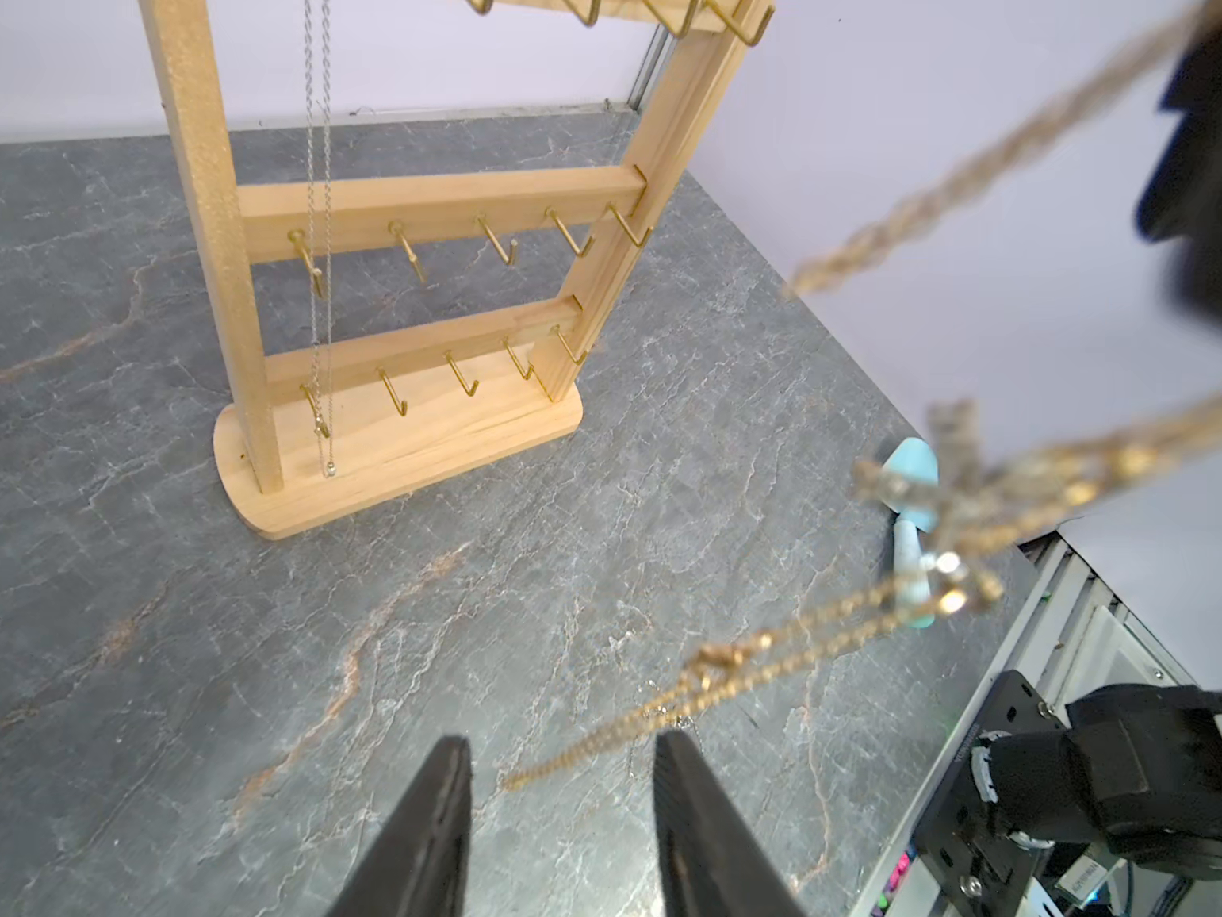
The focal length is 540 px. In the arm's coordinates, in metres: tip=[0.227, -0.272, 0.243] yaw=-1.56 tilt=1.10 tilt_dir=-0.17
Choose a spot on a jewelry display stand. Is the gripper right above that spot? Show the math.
Jewelry display stand: pixel (428, 202)
Where the gripper would land: (406, 820)
Error right in the picture: about -0.043 m (as if seen from straight overhead; perspective puts the point's pixel right of the landing spot)
Error up in the picture: about 0.204 m
Picture right, in the arm's axes = (cos(yaw), sin(yaw)) = (cos(-1.56), sin(-1.56)) = (0.011, -1.000)
Picture up, in the arm's axes = (-sin(yaw), cos(yaw)) = (1.000, 0.011)
Move = error right * picture right + error up * picture up = -0.043 * (0.011, -1.000) + 0.204 * (1.000, 0.011) = (0.204, 0.045) m
Target = tip + move = (0.227, -0.272) + (0.204, 0.045) = (0.431, -0.227) m
Length of the move = sqrt(0.204^2 + 0.045^2) = 0.209 m
Lined up (within 0.02 m)? 0.209 >= 0.02, so no
